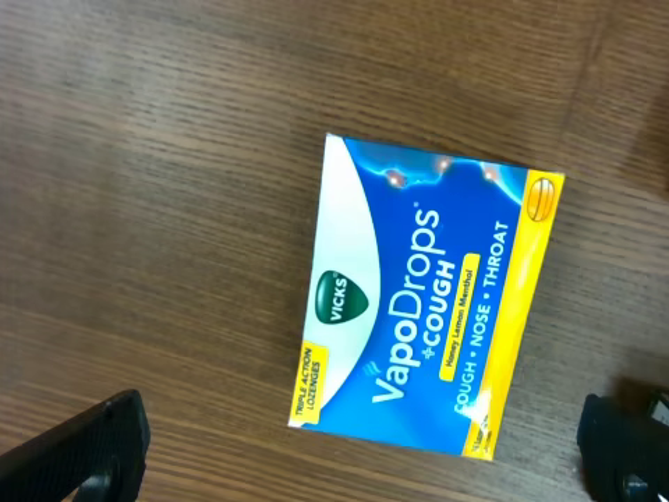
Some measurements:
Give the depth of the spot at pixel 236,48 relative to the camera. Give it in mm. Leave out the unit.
178
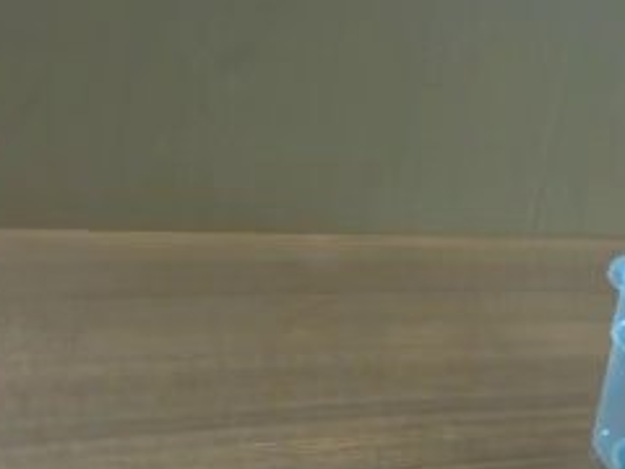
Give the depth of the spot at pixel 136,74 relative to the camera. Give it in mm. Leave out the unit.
581
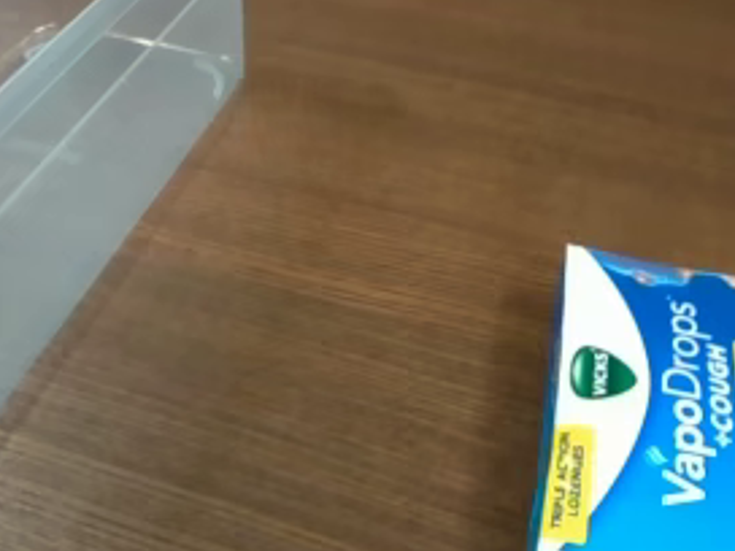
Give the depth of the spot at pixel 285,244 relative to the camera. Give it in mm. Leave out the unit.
336
